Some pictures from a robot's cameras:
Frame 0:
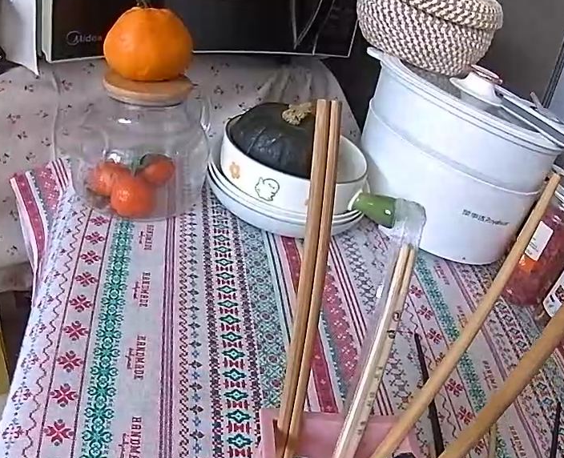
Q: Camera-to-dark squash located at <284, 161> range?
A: 46.0 centimeters
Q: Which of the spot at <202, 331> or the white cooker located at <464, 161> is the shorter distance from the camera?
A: the spot at <202, 331>
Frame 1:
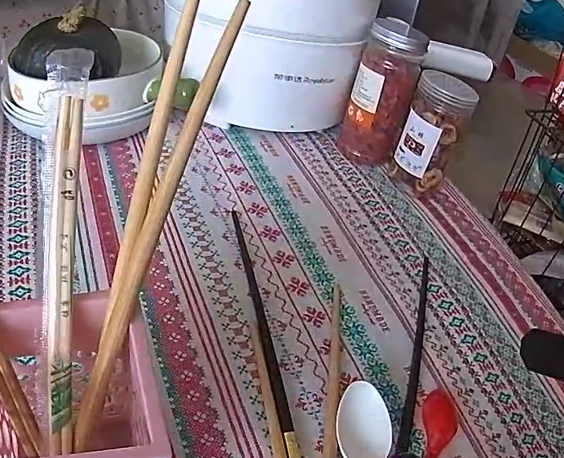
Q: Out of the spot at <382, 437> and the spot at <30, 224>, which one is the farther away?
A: the spot at <30, 224>
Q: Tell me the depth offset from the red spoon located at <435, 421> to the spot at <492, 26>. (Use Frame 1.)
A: 76.8 centimeters
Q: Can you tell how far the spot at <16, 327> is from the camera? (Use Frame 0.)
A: 61.6 centimeters
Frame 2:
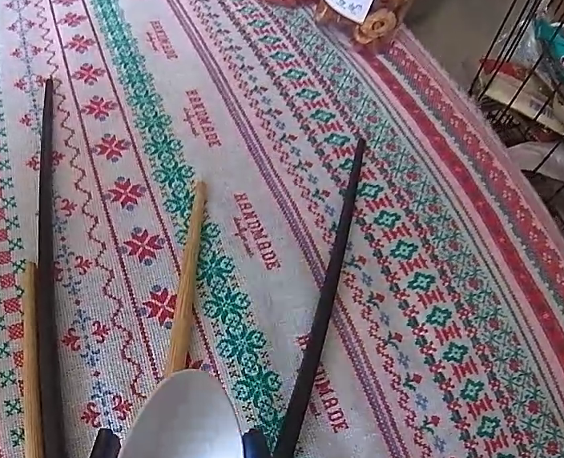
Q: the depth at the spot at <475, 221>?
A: 25.9 centimeters
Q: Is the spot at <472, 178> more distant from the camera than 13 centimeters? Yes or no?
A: yes
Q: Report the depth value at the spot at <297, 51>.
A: 30.5 centimeters
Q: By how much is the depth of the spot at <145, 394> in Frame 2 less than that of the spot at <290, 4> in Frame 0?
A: 46.5 centimeters
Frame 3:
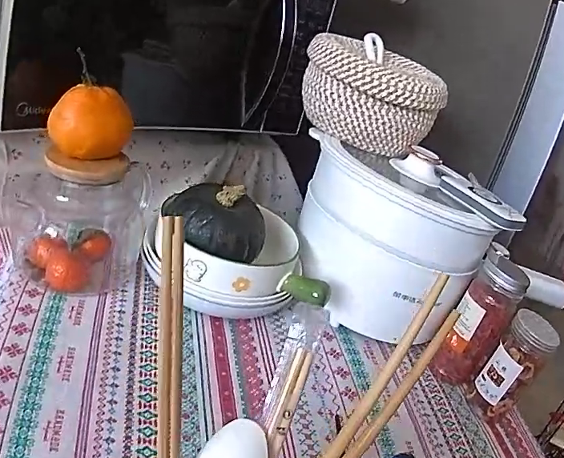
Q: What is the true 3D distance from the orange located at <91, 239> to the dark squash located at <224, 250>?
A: 15.0 centimeters
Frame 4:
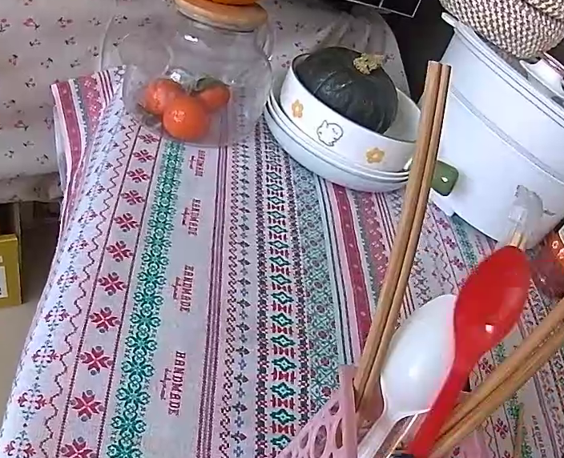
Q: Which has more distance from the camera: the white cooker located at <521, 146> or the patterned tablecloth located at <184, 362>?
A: the white cooker
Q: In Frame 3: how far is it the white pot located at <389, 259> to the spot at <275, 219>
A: 14.3 centimeters
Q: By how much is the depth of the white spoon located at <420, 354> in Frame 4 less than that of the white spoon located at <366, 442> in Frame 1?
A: 7.2 centimeters
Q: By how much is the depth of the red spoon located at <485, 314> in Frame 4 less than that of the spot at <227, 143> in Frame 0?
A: 29.2 centimeters
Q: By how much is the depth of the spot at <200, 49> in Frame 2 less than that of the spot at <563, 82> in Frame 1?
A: 22.6 centimeters
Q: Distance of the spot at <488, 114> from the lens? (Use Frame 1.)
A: 170.0 centimeters
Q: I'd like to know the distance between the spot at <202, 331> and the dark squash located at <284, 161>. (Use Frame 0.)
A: 18.1 centimeters
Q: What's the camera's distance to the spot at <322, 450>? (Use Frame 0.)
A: 21.9 centimeters
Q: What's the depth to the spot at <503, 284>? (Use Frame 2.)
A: 23.9 centimeters
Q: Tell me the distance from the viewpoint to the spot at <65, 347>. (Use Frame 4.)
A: 25.9 centimeters
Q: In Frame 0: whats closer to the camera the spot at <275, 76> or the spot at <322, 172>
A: the spot at <322, 172>
